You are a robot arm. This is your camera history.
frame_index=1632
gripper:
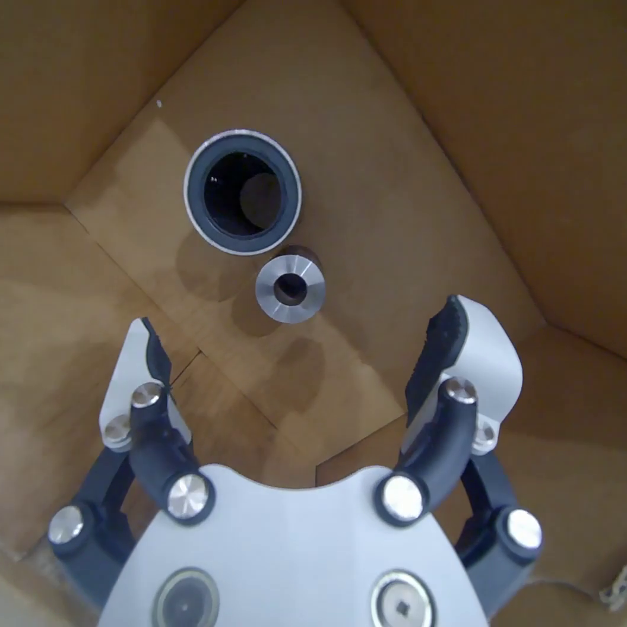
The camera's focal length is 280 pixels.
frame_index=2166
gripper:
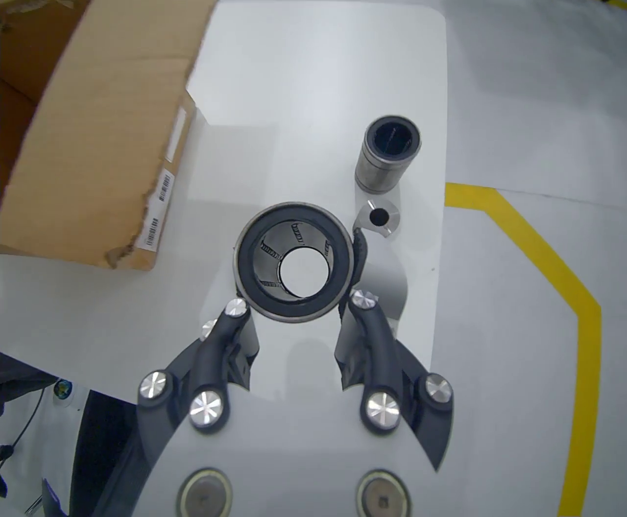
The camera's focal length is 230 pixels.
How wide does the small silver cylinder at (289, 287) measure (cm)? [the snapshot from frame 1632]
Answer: Just about 3.9 cm.
